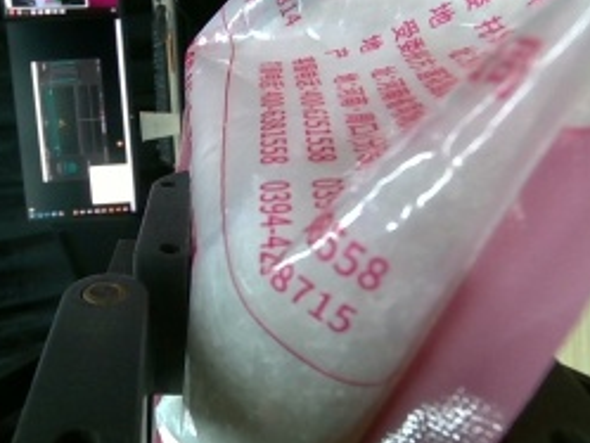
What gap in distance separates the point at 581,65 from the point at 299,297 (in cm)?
4.2

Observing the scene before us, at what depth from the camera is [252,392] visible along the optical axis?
0.073 meters

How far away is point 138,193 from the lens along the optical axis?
1.960m

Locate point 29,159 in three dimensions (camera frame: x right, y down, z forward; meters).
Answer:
(-1.036, -0.242, 1.872)

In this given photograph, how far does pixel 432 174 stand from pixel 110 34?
6.723 feet

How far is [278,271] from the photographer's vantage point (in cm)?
7.1

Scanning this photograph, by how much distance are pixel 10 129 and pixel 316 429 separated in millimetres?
2384

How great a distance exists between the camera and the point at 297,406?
0.071 meters

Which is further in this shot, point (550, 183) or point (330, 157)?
point (330, 157)

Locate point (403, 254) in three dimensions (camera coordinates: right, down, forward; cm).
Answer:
(1.3, 0.4, 6.5)

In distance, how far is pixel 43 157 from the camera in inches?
73.93

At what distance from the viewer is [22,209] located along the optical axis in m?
2.130

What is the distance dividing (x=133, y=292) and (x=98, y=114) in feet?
6.547

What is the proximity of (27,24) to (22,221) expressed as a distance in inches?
33.43

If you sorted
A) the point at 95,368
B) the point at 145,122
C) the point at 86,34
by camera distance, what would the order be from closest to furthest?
the point at 95,368
the point at 145,122
the point at 86,34

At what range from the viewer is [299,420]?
0.071 meters

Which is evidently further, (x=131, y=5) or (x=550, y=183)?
(x=131, y=5)

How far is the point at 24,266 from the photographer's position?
217.3cm

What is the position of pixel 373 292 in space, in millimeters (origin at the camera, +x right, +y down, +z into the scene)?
(9, 9, 66)

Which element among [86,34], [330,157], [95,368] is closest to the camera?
[95,368]

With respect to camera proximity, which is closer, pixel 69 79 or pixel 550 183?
pixel 550 183

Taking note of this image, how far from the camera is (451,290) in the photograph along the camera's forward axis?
0.065 m
